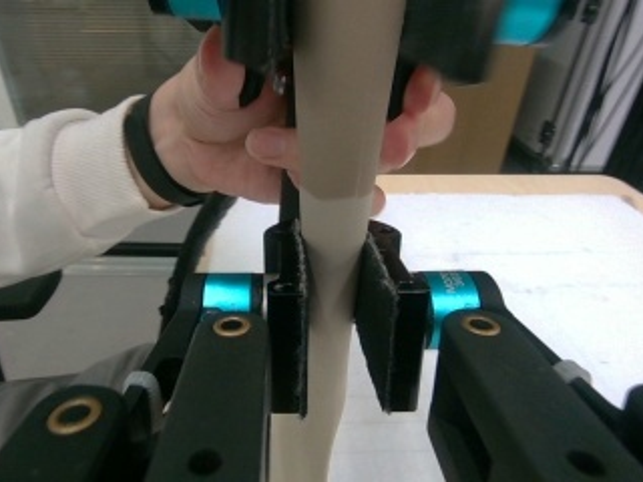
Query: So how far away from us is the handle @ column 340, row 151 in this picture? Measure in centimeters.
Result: 8.2 cm.
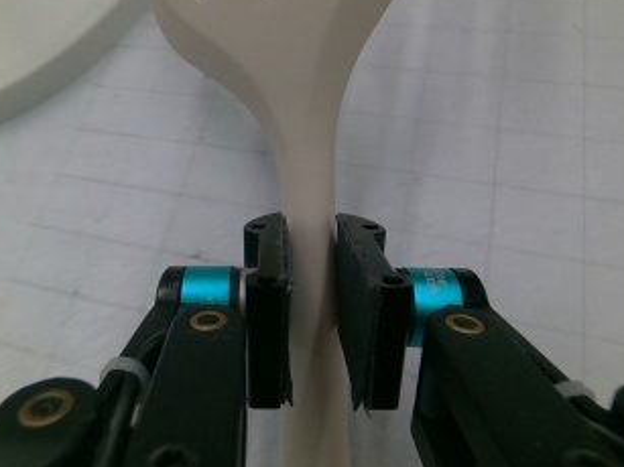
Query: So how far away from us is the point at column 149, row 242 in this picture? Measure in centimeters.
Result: 13.8 cm.
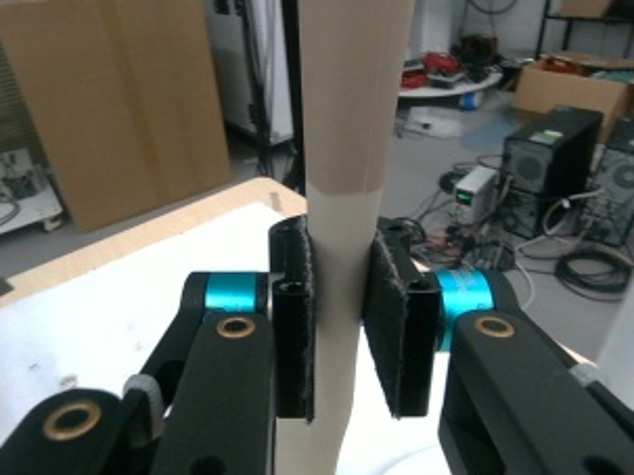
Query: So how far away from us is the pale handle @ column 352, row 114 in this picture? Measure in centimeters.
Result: 7.7 cm.
